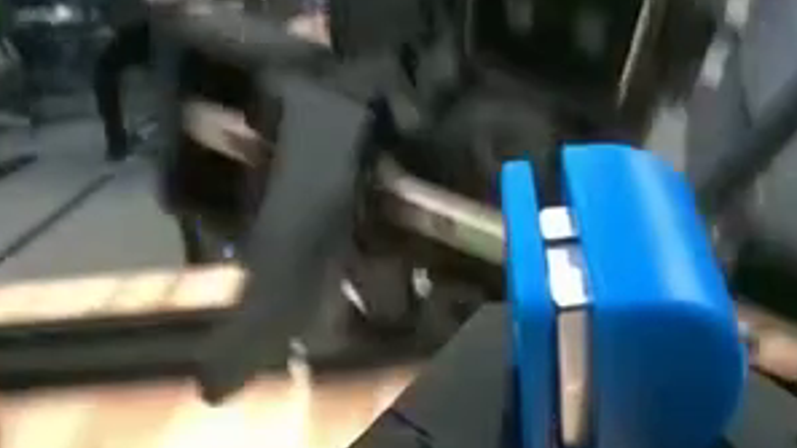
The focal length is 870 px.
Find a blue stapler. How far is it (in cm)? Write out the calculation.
Location: (629, 355)
Edge pixels: (516, 358), (738, 341)
Size in pixels = √((738 - 516)² + (358 - 341)²) = 223 px
Actual size ≈ 1.8 cm
Distance = focal length × actual size / size in pixels = 870 × 1.8 / 223 = 7.0 cm
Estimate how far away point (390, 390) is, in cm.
49.6
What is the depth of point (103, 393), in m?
0.517
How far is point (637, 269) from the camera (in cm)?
7.0
